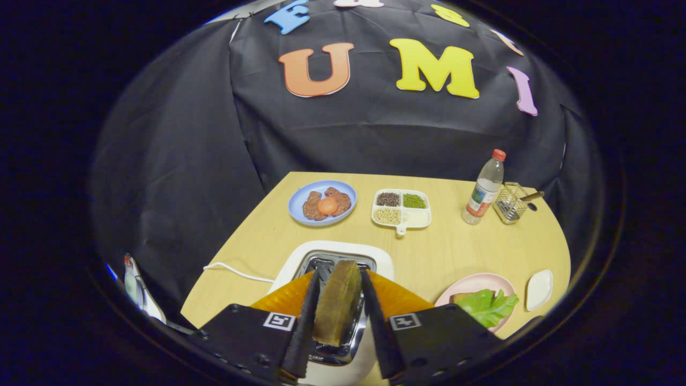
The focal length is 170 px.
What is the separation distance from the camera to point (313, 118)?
62.6cm

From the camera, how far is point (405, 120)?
581 mm

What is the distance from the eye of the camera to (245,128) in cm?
64.4

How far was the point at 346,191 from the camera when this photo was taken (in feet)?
1.687

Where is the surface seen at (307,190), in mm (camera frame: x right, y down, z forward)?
(-128, -25, 535)

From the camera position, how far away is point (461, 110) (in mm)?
495

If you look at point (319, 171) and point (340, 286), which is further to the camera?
point (319, 171)

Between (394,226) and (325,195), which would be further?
(325,195)

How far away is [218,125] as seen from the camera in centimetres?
51.7

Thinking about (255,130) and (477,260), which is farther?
(255,130)

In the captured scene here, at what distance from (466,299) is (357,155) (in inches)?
26.53

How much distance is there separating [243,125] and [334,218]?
67.7cm

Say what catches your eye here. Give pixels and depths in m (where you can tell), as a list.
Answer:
- water bottle (484, 188)
- bread slice (336, 307): 0.079 m
- toaster (375, 256): 0.165 m
- wooden table (450, 252): 0.316 m
- small white dish (539, 289)
- wire holder (510, 203)

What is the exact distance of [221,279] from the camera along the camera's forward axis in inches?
11.20

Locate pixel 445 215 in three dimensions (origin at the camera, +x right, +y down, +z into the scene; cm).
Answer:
(26.6, 5.9, 41.4)

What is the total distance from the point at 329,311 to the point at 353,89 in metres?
0.718

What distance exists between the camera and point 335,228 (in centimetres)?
41.9

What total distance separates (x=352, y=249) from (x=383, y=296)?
0.292ft
